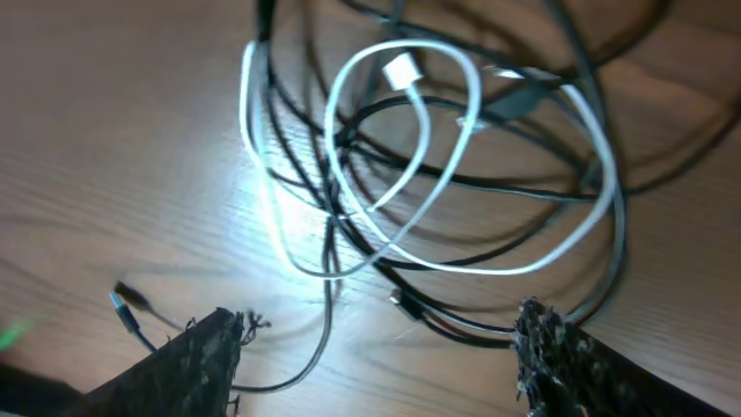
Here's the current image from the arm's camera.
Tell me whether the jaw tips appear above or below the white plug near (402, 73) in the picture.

below

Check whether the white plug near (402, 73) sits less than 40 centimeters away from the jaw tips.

yes

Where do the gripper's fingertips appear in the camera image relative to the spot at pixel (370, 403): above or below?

above

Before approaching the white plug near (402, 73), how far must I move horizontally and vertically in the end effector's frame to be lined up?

right 1.8 centimeters, then up 5.3 centimeters

